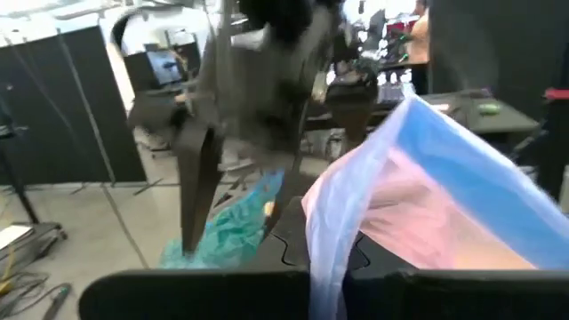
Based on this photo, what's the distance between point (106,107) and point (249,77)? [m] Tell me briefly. ~3.33 meters
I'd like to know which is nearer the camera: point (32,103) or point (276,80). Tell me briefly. Looks like point (276,80).
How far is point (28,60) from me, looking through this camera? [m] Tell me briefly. I'd estimate 2.77 meters.
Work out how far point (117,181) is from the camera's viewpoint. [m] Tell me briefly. About 3.18 meters.
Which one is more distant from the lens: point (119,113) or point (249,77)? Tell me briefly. Point (119,113).
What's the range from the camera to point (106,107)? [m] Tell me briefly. Depth: 2.91 meters.
